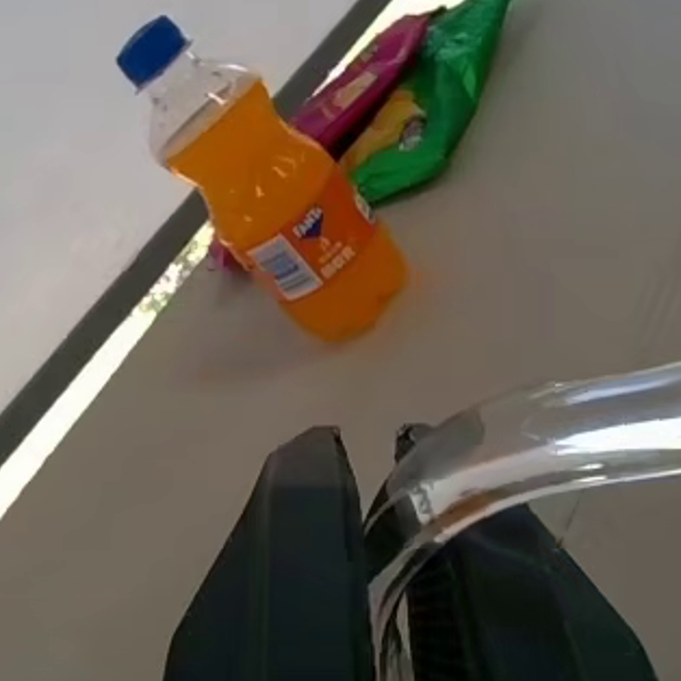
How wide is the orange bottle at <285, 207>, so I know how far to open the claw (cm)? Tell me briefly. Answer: For the orange bottle at <285, 207>, the width is 5.1 cm.
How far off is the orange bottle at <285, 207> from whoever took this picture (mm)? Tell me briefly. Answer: Measured from the camera, the orange bottle at <285, 207> is 359 mm away.
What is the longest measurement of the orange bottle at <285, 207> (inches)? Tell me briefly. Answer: The longest measurement of the orange bottle at <285, 207> is around 6.2 in.
